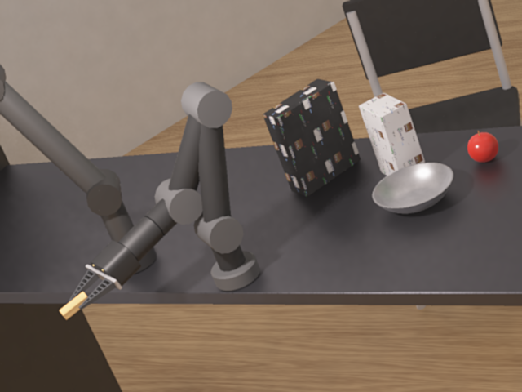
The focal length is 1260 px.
Which one is deeper in the image, the box at x=311, y=136 or point x=66, y=385? Answer in a sentence.
My answer is point x=66, y=385.
Camera-to-bowl at x=413, y=188 range, in feet? Tell me briefly.
About 8.4 feet from the camera.
How far away from the viewer does the block at x=72, y=305 sit, in feet? Answer in a sentence.
The depth is 7.7 feet.
From the camera, how far is point x=49, y=139, in feet? Tell me briefly.
Maybe 8.3 feet.
Point x=148, y=246 vs point x=336, y=331, which is nearer the lens? Tell me briefly.
Point x=148, y=246.
So how far away from us is point x=239, y=264 in this picture, in feet? Tell me briefly.
8.1 feet or so.
